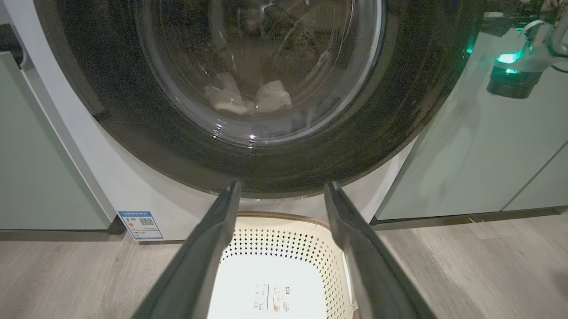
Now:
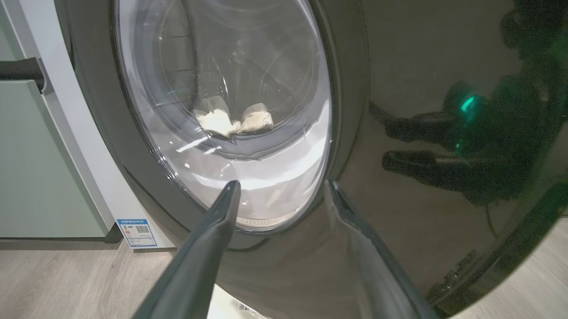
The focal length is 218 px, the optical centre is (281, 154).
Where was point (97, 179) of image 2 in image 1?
[93, 168]
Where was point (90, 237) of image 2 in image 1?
[92, 229]
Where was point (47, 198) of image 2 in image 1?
[40, 189]
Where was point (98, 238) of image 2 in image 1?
[100, 230]
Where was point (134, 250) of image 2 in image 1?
[139, 243]
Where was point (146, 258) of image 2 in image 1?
[152, 250]
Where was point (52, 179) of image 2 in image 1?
[43, 168]
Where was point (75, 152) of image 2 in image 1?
[65, 137]
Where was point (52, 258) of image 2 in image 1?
[54, 251]
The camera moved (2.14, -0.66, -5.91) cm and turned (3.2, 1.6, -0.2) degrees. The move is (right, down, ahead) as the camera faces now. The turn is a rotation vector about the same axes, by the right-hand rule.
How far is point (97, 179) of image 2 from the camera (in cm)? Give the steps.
Same point in image 1: (93, 168)
Lens distortion: too large to triangulate
Depth by eye ≈ 43.7 cm
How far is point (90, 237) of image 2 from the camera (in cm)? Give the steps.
Same point in image 1: (92, 229)
Lens distortion: too large to triangulate
Depth by eye ≈ 54.3 cm
